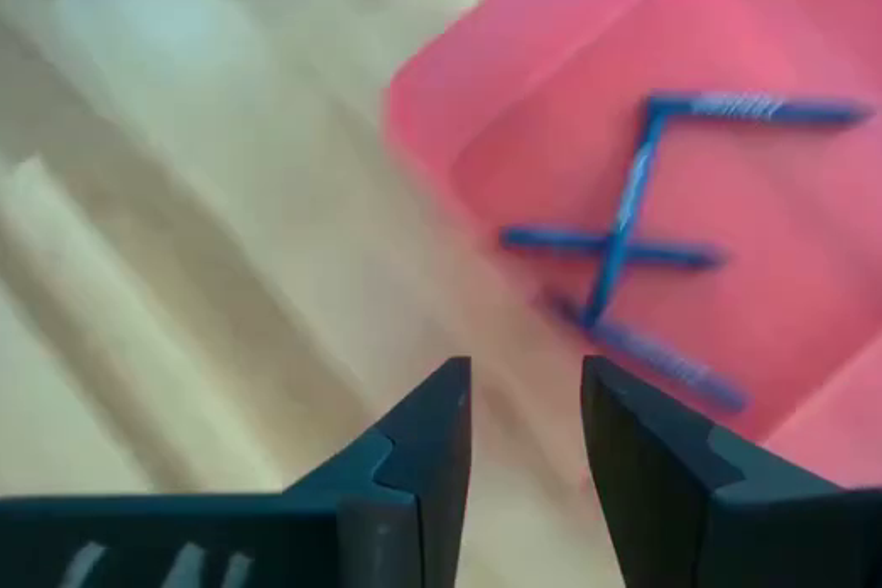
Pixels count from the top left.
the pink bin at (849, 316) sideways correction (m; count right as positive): 0.134
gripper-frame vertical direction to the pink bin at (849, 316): down
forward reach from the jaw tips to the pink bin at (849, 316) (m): 0.101
